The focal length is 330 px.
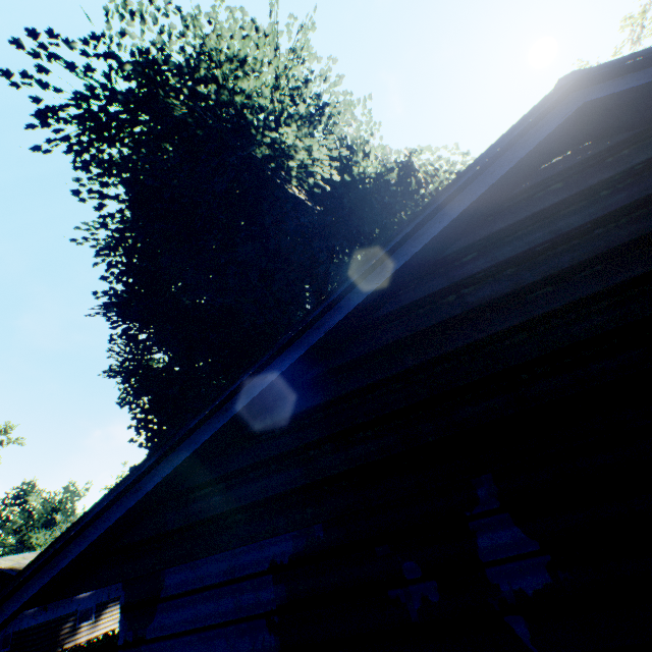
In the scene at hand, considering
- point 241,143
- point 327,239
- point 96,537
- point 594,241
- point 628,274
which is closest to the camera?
point 628,274

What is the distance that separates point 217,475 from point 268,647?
4.26ft

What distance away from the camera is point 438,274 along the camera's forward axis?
2.87 metres

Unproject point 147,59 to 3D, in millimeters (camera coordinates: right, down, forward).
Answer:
(-4255, -6340, 7758)

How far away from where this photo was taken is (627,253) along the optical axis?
2.32 m

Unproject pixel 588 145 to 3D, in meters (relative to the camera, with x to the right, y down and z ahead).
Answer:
(2.20, -1.52, 2.74)

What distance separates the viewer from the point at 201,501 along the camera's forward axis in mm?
3010

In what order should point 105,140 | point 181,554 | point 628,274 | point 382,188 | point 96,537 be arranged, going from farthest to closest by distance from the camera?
point 382,188 > point 105,140 > point 181,554 > point 96,537 > point 628,274

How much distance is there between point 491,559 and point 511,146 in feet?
9.30

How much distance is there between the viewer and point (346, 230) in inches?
639

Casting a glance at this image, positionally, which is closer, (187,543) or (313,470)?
(313,470)

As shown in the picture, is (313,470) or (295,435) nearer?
(313,470)

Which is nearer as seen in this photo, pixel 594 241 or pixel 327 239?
pixel 594 241

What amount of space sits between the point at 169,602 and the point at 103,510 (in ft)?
3.18

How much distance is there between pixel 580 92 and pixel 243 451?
12.9 feet

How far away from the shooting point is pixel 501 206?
2857 mm

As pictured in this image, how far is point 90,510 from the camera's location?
272 centimetres

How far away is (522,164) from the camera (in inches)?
95.5

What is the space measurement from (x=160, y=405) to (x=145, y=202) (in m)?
10.6

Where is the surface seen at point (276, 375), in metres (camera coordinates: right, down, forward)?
(-0.39, 0.39, 2.55)

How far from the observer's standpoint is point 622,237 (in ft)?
7.77

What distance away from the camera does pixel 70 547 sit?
277 cm

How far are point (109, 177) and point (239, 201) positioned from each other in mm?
5867
